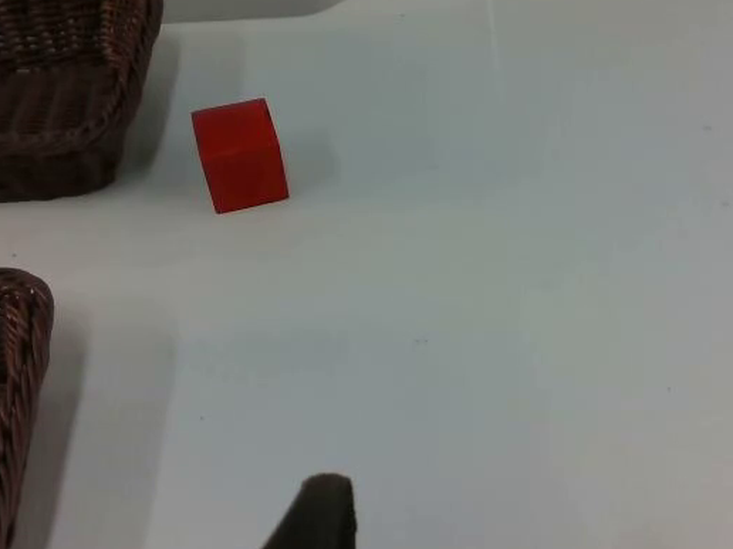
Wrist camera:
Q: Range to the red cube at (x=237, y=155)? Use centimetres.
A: 54.1 centimetres
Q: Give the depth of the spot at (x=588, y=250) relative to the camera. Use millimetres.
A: 527 millimetres
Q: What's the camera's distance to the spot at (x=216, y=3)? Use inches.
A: 29.4 inches
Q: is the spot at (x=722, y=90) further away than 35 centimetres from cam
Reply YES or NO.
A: YES
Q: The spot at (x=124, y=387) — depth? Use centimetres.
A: 48.3 centimetres
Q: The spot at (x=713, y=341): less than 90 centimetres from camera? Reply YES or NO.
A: YES
